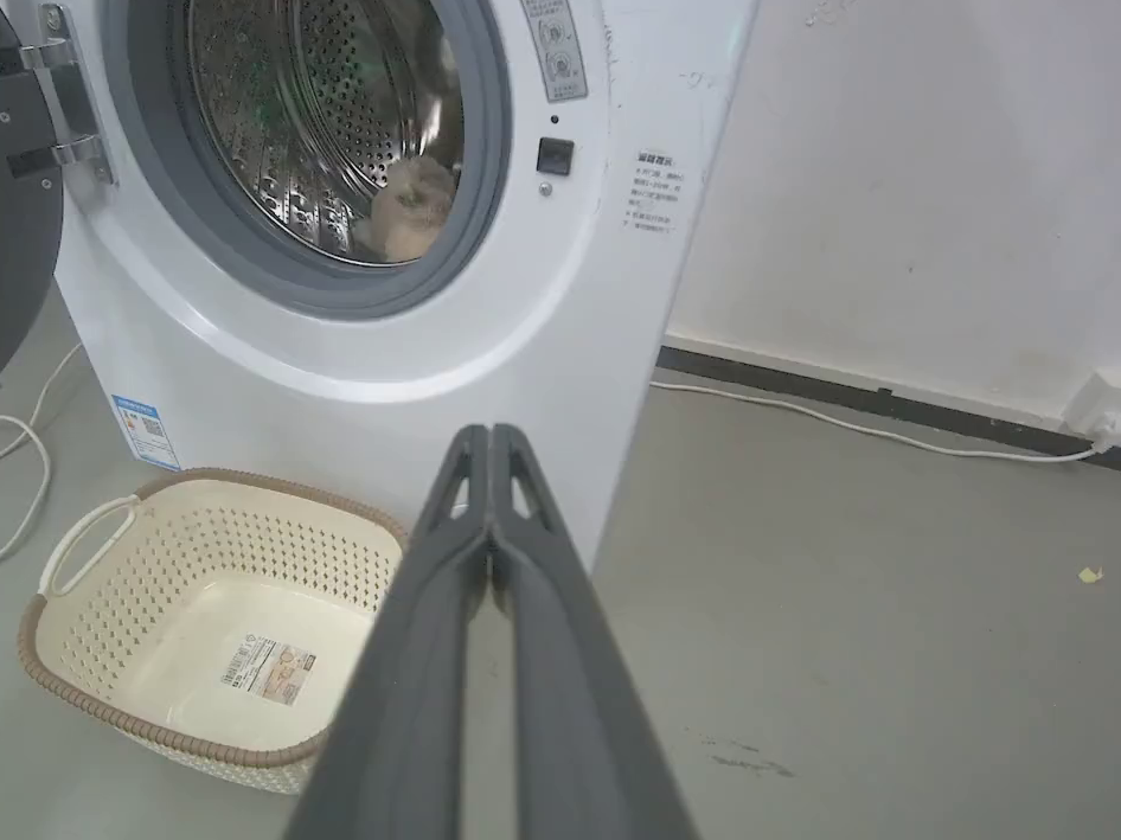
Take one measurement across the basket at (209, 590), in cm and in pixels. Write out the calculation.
Physical span ≈ 25.5 cm
Edge pixels: (145, 745), (258, 477)
Span in the image = √((258 - 145)² + (745 - 477)²) = 291 px
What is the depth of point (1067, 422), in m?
0.861
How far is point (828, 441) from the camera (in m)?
0.910
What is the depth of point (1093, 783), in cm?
52.8
